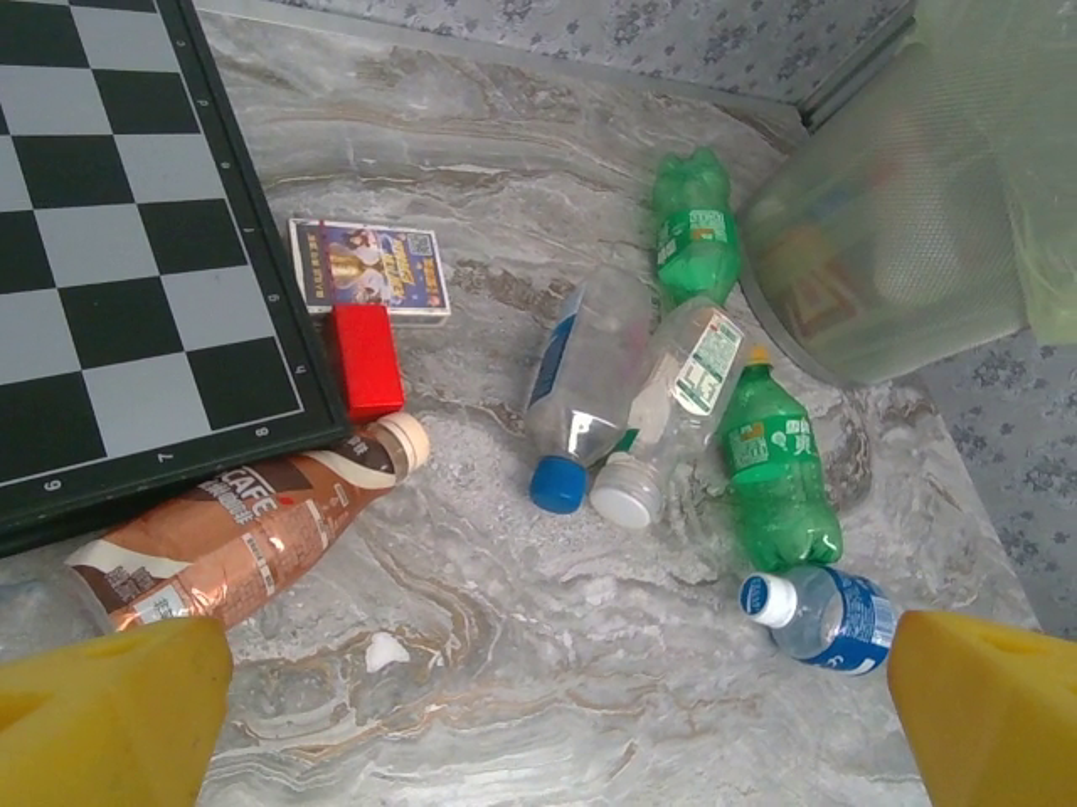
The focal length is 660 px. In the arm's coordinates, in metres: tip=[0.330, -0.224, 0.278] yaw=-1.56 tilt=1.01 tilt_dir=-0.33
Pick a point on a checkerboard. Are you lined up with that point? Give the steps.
Checkerboard: pixel (162, 362)
Going straight down, the gripper lands at: (282, 712)
Gap right in the picture ≈ -0.083 m
Gap up in the picture ≈ 0.137 m
Picture right, in the arm's axes = (cos(yaw), sin(yaw)) = (cos(-1.56), sin(-1.56)) = (0.011, -1.000)
Picture up, in the arm's axes = (-sin(yaw), cos(yaw)) = (1.000, 0.011)
Move = gap right * picture right + gap up * picture up = -0.083 * (0.011, -1.000) + 0.137 * (1.000, 0.011) = (0.136, 0.085) m
New position = tip + move = (0.330, -0.224) + (0.136, 0.085) = (0.466, -0.139) m
Distance to move = sqrt(0.136^2 + 0.085^2) = 0.160 m
Lined up (within 0.02 m)? 0.160 >= 0.02, so no
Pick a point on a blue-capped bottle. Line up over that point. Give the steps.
Blue-capped bottle: pixel (828, 617)
Going straight down, the gripper lands at: (282, 712)
Gap right in the picture ≈ 0.301 m
Gap up in the picture ≈ 0.059 m
Picture right, in the arm's axes = (cos(yaw), sin(yaw)) = (cos(-1.56), sin(-1.56)) = (0.011, -1.000)
Picture up, in the arm's axes = (-sin(yaw), cos(yaw)) = (1.000, 0.011)
Move = gap right * picture right + gap up * picture up = 0.301 * (0.011, -1.000) + 0.059 * (1.000, 0.011) = (0.062, -0.300) m
New position = tip + move = (0.330, -0.224) + (0.062, -0.300) = (0.392, -0.524) m
Distance to move = sqrt(0.062^2 + (-0.300)^2) = 0.306 m
Lined up before moving (within 0.02 m)? 0.306 >= 0.02, so no
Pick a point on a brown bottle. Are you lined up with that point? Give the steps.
Brown bottle: pixel (222, 547)
Going straight down, the gripper lands at: (282, 712)
Gap right in the picture ≈ -0.041 m
Gap up in the picture ≈ 0.056 m
Picture right, in the arm's axes = (cos(yaw), sin(yaw)) = (cos(-1.56), sin(-1.56)) = (0.011, -1.000)
Picture up, in the arm's axes = (-sin(yaw), cos(yaw)) = (1.000, 0.011)
Move = gap right * picture right + gap up * picture up = -0.041 * (0.011, -1.000) + 0.056 * (1.000, 0.011) = (0.056, 0.042) m
New position = tip + move = (0.330, -0.224) + (0.056, 0.042) = (0.386, -0.182) m
Distance to move = sqrt(0.056^2 + 0.042^2) = 0.070 m
Lined up (within 0.02 m)? 0.070 >= 0.02, so no
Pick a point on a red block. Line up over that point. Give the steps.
Red block: pixel (364, 348)
Going straight down, the gripper lands at: (282, 712)
Gap right in the picture ≈ 0.005 m
Gap up in the picture ≈ 0.175 m
Picture right, in the arm's axes = (cos(yaw), sin(yaw)) = (cos(-1.56), sin(-1.56)) = (0.011, -1.000)
Picture up, in the arm's axes = (-sin(yaw), cos(yaw)) = (1.000, 0.011)
Move = gap right * picture right + gap up * picture up = 0.005 * (0.011, -1.000) + 0.175 * (1.000, 0.011) = (0.175, -0.003) m
New position = tip + move = (0.330, -0.224) + (0.175, -0.003) = (0.505, -0.227) m
Distance to move = sqrt(0.175^2 + (-0.003)^2) = 0.175 m
Lined up before moving (within 0.02 m)? 0.175 >= 0.02, so no
